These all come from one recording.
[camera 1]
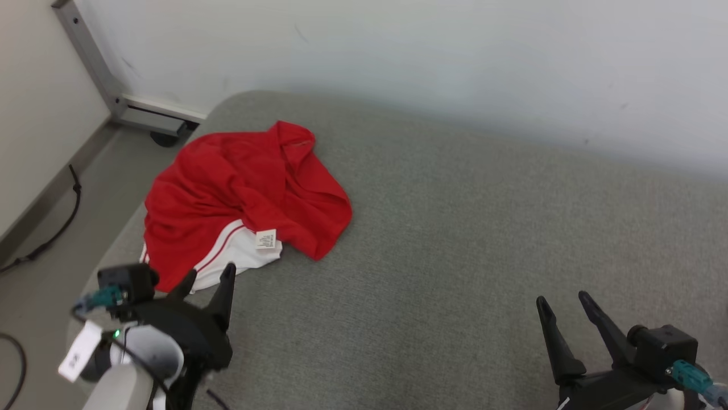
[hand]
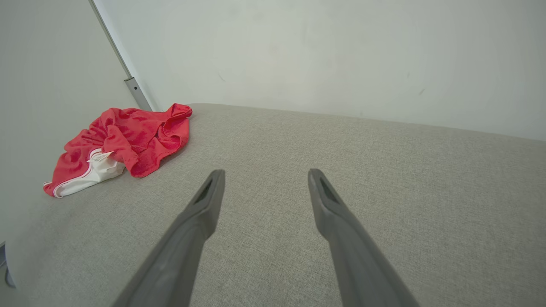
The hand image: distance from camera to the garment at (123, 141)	34.2 centimetres
